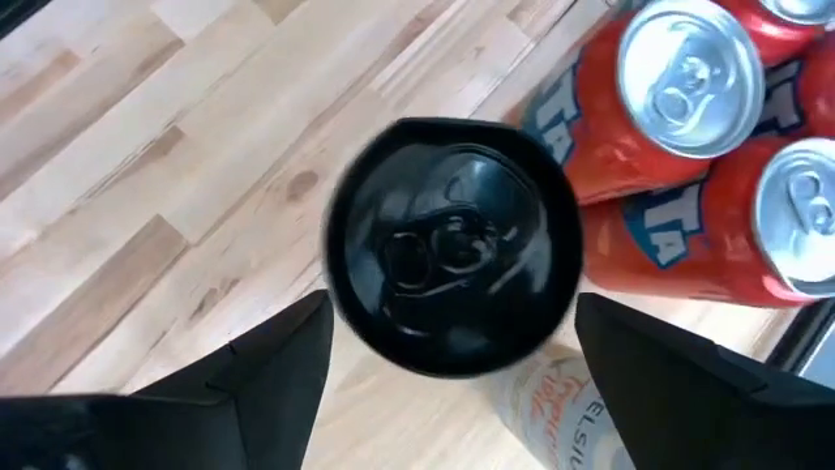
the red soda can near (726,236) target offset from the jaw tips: right 9.5 cm, up 0.4 cm and forward 4.2 cm
